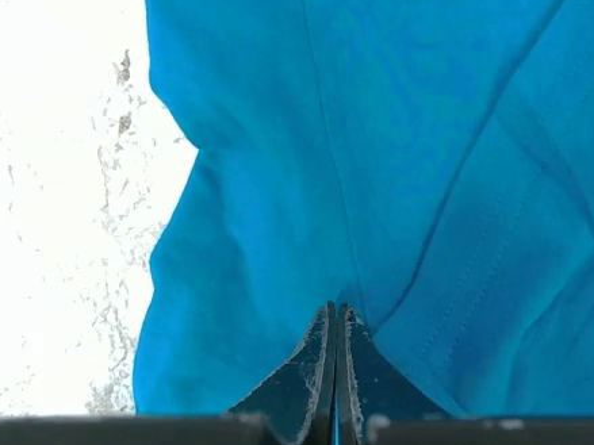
What is the distance between pixel (455, 30) and pixel (433, 7), measured point to point?
1. 2.0 cm
2. 0.9 cm
=> 2.
Checking: how far is pixel (311, 123) from my camera right now?
1. 15.5 cm
2. 26.7 cm
=> 1.
what is the distance from camera to pixel (58, 303) minus the distance to pixel (351, 252)
1. 2.1 cm
2. 4.5 cm
=> 2.
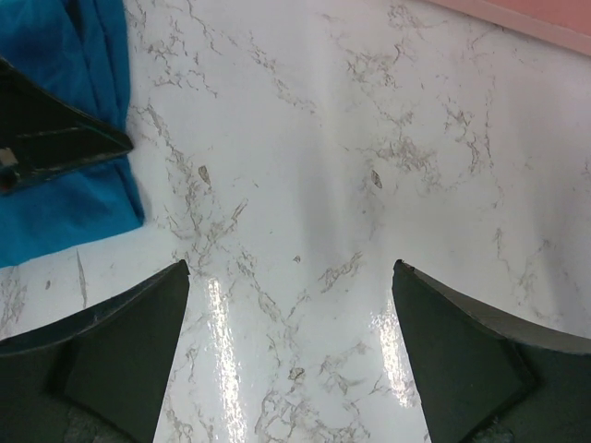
What is the distance between pixel (369, 175) and pixel (138, 344), measured point to point?
1. 79.6 cm
2. 39.8 cm
3. 19.9 cm
=> 3.
Checking: how far is pixel (58, 150) from my camera right now?
1. 13.0 cm
2. 23.1 cm
3. 7.3 cm
=> 2.
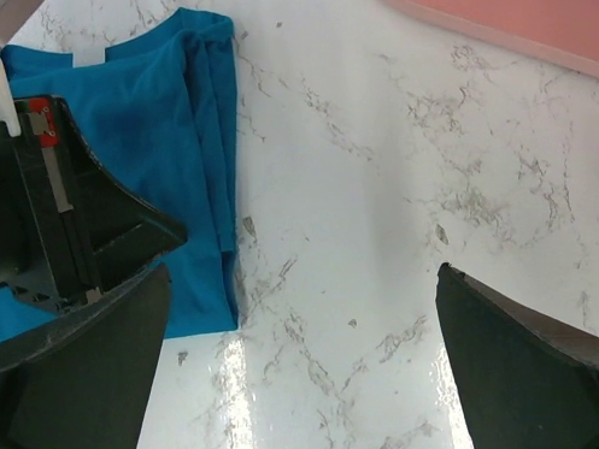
What is the distance between pixel (198, 426) and pixel (591, 284), measured point to point?
1. 26.5 cm
2. 13.3 cm
=> 1.
Checking: how far is pixel (200, 394) from my camera right now?
1. 8.0 cm
2. 31.8 cm
3. 16.0 cm
=> 2.
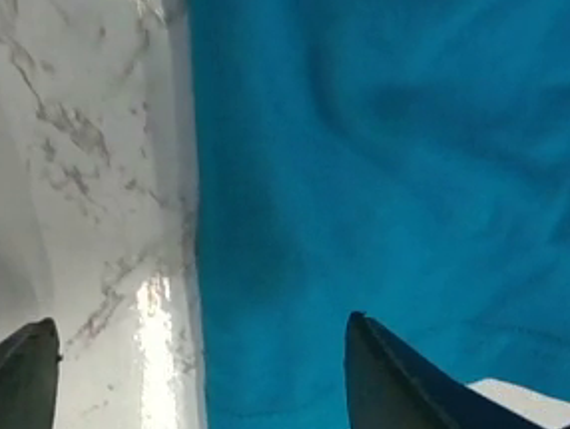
What is the distance between pixel (86, 28) and pixel (234, 396), measured point to point?
1. 16.6 cm
2. 9.3 cm
=> 2.
Checking: how far is pixel (234, 396) from my camera right now?
1. 9.5 cm
2. 18.1 cm
=> 2.
